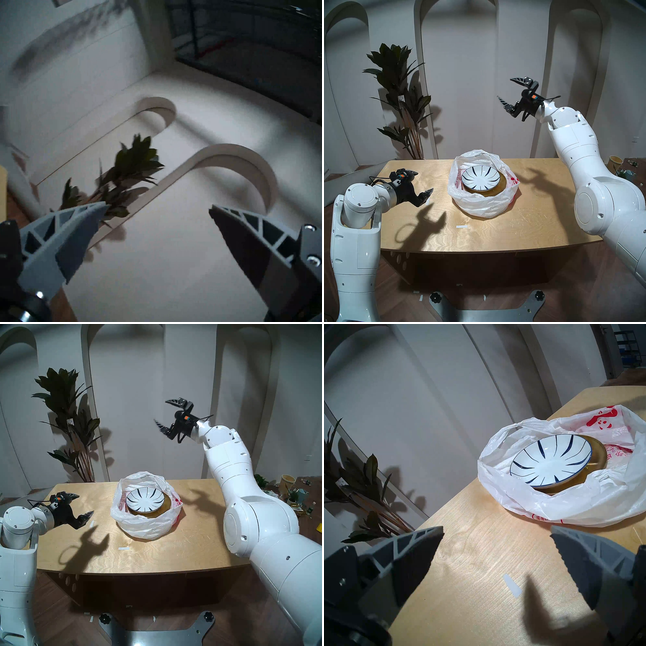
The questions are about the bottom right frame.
> how far away is the point at (x=482, y=447) from the camera in this shot
about 66 inches
> How far off is the bag at pixel (x=587, y=506) from whoever took this picture?
about 7 inches
> Which object has the greater depth, the point at (x=533, y=396) or the point at (x=554, y=621)?
the point at (x=533, y=396)
> Which of the point at (x=564, y=407) or the point at (x=434, y=616) is the shorter distance from the camera?
the point at (x=434, y=616)
> Find the depth of the point at (x=544, y=524).
about 11 inches
> Where along the depth axis is the point at (x=489, y=615), counting from the camera?
about 9 inches
